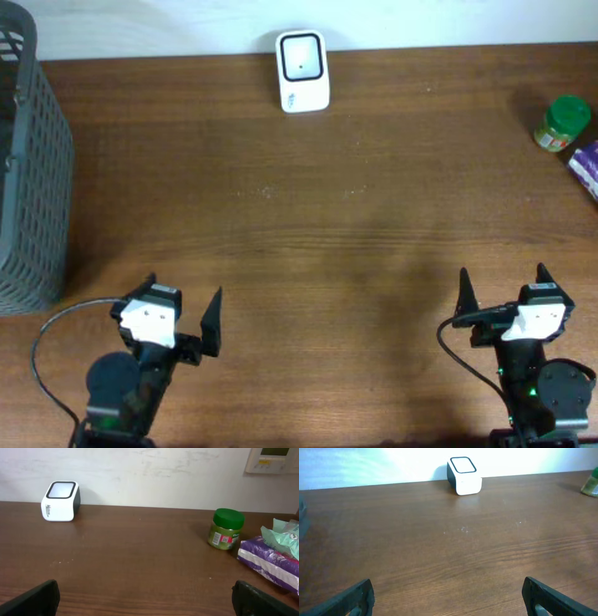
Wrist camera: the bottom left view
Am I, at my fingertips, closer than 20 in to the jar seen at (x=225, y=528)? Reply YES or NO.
YES

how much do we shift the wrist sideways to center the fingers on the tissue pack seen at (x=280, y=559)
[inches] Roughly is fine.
10 to the right

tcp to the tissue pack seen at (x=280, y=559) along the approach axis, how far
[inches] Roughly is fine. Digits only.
7

